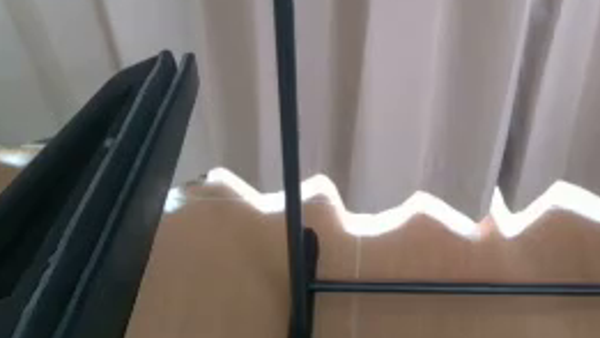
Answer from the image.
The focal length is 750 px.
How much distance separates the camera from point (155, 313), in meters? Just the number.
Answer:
1.331
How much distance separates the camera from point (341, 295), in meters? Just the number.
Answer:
1.321
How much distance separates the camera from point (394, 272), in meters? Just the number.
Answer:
1.348
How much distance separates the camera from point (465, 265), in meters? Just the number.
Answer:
1.346
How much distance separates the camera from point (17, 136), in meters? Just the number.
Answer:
1.519
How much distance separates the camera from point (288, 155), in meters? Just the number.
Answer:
0.966
